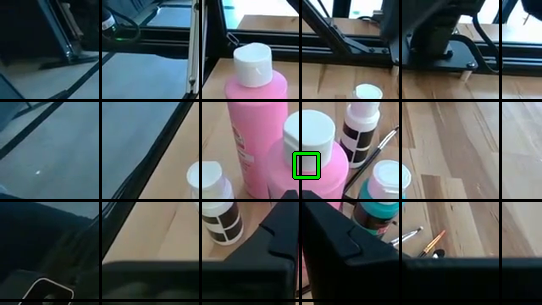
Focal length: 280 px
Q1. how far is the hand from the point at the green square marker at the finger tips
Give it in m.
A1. 0.042 metres

